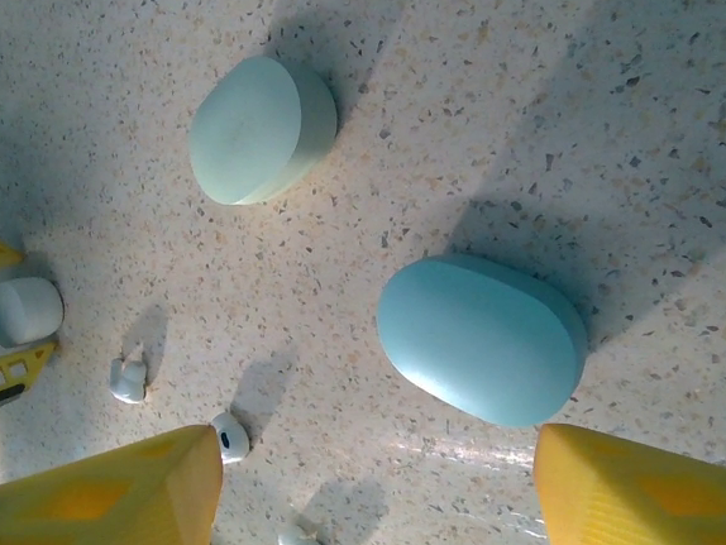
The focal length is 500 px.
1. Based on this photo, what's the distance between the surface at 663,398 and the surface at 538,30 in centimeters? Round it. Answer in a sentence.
The surface at 663,398 and the surface at 538,30 sit about 11 cm from each other.
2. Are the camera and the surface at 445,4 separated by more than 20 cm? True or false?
False
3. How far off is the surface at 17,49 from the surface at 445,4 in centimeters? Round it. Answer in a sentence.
Between the surface at 445,4 and the surface at 17,49, the distance is 28 cm.
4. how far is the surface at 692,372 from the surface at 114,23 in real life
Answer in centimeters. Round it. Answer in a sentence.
The vector from the surface at 114,23 to the surface at 692,372 has a length of 28 cm.
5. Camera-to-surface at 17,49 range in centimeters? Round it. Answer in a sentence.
The camera is separated from the surface at 17,49 by 29 cm.
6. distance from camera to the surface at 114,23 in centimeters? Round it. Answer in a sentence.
From the viewpoint of this photo, the surface at 114,23 is 24 cm away.
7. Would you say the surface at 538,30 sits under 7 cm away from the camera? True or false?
False
